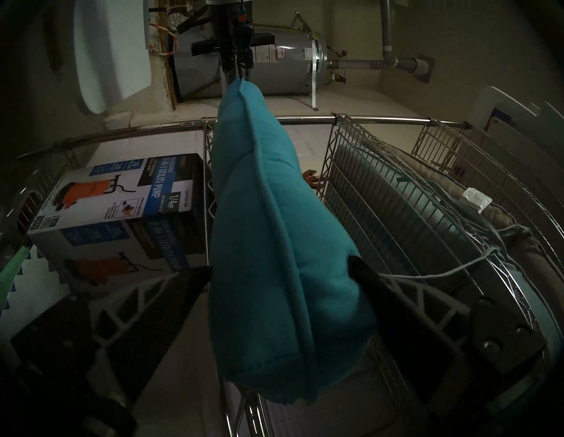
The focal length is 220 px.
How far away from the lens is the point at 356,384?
0.591 metres

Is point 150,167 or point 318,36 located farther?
point 318,36

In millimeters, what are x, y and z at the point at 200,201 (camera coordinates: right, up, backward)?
(-139, 21, -370)

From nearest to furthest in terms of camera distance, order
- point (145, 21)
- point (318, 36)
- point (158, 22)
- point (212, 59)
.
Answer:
point (145, 21) → point (158, 22) → point (212, 59) → point (318, 36)

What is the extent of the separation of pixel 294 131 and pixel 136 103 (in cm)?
136.4

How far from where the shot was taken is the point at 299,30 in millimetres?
1823

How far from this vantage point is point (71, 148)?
1.405 ft

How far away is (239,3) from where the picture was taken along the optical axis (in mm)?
251

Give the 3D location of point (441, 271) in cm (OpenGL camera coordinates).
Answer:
(29.5, -10.6, -35.3)

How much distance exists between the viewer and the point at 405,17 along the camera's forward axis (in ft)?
6.445

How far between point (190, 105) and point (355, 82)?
209.5 centimetres

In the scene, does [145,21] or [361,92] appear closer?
[145,21]

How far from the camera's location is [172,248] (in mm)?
387

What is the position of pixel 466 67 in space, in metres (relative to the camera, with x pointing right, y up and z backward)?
(1.744, 1.362, -1.530)

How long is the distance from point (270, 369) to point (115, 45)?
0.580m

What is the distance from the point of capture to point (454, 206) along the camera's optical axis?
32.0cm

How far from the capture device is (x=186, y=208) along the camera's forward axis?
0.342 m

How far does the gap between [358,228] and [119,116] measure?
2014mm

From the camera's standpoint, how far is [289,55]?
1.808 metres

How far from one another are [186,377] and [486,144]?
1.286m

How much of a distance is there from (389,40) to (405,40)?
2.387ft

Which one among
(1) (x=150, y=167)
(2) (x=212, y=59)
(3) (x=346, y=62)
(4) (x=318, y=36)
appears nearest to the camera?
(1) (x=150, y=167)

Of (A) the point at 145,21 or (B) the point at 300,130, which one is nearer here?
(A) the point at 145,21
